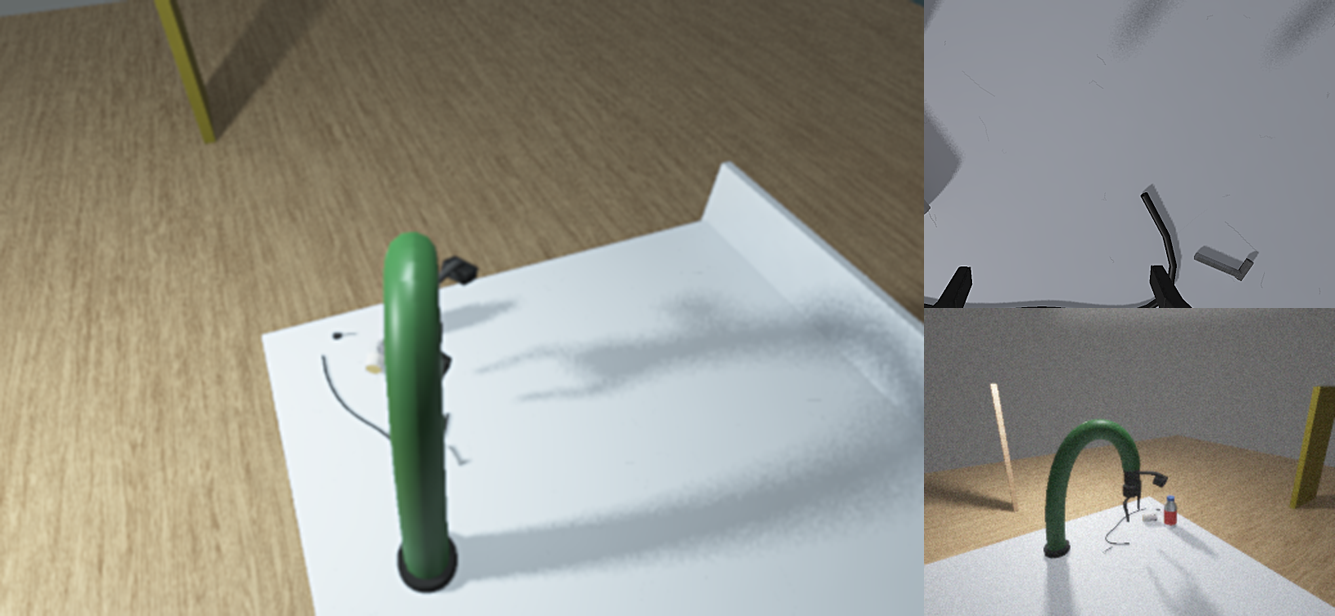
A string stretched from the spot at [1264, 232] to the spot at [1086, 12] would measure 19.9 centimetres.
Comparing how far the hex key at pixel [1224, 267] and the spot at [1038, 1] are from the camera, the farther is the hex key at pixel [1224, 267].
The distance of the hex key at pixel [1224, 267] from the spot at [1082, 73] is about 17.5 centimetres.
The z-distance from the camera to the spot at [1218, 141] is 25.0 centimetres.
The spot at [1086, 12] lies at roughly 21.5 centimetres from the camera.
